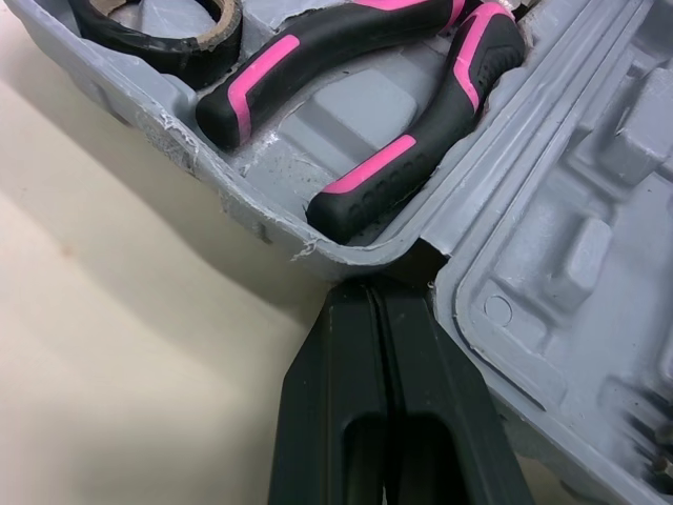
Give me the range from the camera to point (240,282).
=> 10.0 centimetres
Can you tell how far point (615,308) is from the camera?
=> 10.5 centimetres
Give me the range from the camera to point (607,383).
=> 9.8 centimetres
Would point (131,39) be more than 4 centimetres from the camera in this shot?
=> Yes
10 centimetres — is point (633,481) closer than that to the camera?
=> Yes
